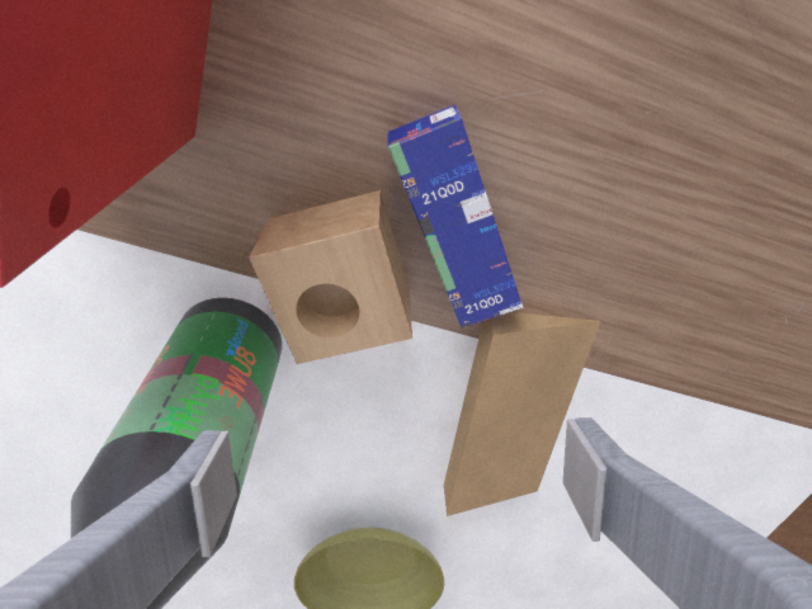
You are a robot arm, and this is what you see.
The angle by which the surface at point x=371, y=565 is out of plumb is 90 degrees.
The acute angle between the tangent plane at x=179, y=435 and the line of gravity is 1 degree.
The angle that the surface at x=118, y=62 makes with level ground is 90 degrees.
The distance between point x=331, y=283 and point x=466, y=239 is 2.6 in.
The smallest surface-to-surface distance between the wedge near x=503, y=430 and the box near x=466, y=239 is 0.4 in.
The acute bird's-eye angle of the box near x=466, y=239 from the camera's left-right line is 69 degrees.
